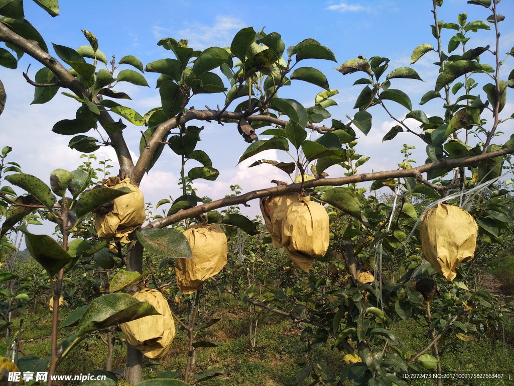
### Could you work out the distance between the bagged pear located at (x=447, y=237) and the surface at (x=197, y=77)?
54.7 cm

### What's the additional depth of the bagged pear located at (x=447, y=237) compared with the green leaf located at (x=112, y=312)?
17.0 cm

### how far away is the thick tree branch located at (x=198, y=116) from the camera in this shot
85.4 cm

### Calculate the distance from the surface at (x=107, y=315) to the green leaf located at (x=112, y=312).
0.9 cm

### Is the surface at (x=442, y=242) nearer to the point the photo was taken from than the surface at (x=197, y=77)? (Y/N)
Y

### From where this photo was taken, how far away is the surface at (x=107, y=315)?
50.7 cm

